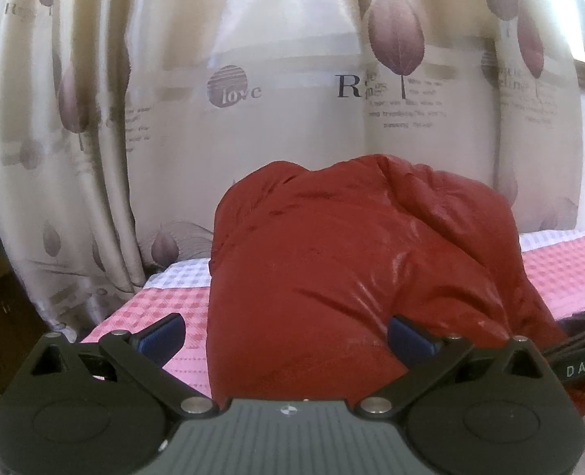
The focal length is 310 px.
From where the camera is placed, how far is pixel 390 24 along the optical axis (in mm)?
359

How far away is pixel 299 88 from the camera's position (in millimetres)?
475

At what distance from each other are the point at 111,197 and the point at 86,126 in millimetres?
155

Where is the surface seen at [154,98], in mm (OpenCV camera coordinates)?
(-246, -250, 471)

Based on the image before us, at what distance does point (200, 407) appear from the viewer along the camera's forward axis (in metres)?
0.058

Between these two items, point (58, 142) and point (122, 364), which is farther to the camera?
point (58, 142)

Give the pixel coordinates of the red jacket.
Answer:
[356, 281]

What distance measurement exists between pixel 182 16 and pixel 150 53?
0.089 meters

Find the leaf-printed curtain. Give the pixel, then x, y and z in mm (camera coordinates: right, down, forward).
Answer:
(291, 72), at (0, -279, 468)

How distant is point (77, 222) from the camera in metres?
0.542

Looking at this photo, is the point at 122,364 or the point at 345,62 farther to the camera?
the point at 345,62

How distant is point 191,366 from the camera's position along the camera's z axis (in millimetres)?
244

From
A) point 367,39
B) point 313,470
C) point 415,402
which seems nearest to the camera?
point 313,470

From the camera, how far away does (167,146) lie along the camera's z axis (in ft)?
1.668

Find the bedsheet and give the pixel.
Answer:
(168, 302)

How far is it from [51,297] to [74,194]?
322 mm

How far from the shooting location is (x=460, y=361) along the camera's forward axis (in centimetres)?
7.5

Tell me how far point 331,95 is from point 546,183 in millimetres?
431

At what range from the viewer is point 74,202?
52.5 cm

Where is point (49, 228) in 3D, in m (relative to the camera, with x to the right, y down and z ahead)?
(-0.580, -0.025, 0.567)
